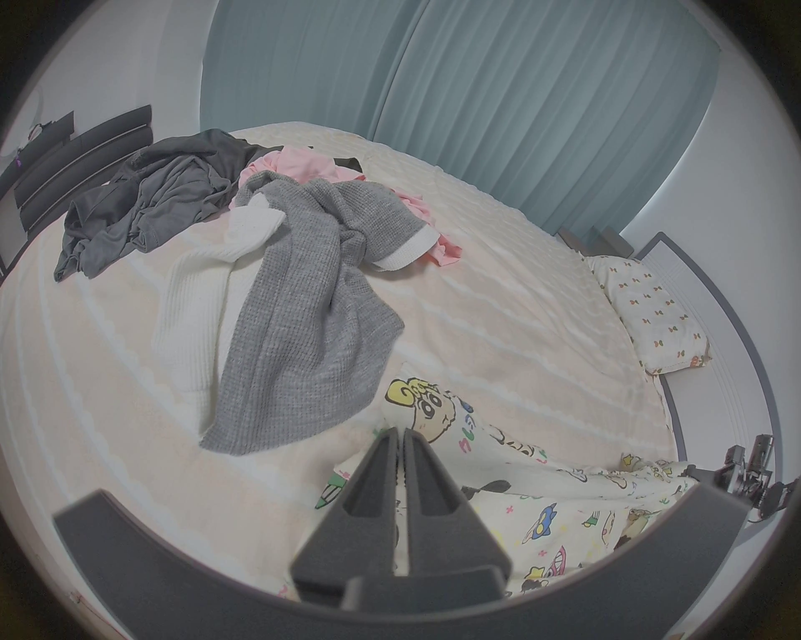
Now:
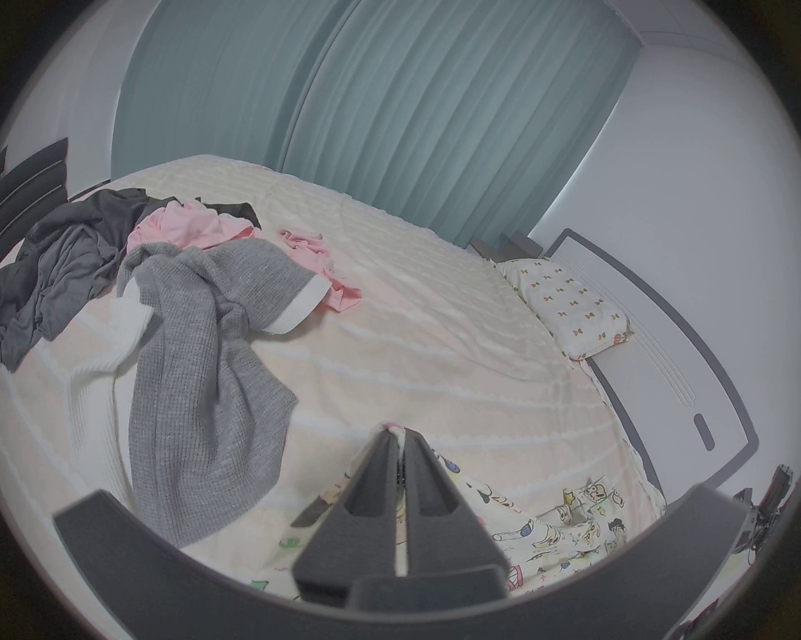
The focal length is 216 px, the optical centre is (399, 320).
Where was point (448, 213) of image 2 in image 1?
[538, 198]
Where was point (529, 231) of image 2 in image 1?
[621, 228]
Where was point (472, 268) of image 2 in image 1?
[561, 256]
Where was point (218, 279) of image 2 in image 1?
[342, 208]
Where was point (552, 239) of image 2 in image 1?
[645, 241]
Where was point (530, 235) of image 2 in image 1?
[621, 233]
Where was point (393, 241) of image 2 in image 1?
[485, 215]
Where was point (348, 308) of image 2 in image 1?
[448, 264]
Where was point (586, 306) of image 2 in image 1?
[671, 318]
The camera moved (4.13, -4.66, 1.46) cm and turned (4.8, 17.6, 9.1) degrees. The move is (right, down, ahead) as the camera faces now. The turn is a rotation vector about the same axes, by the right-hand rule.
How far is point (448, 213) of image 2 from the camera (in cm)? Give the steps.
Match in image 1: (538, 198)
Lens distortion: too large to triangulate
Estimated depth ≈ 129.5 cm
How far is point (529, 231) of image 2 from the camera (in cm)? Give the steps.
Match in image 1: (621, 228)
Lens distortion: too large to triangulate
Estimated depth ≈ 139.3 cm
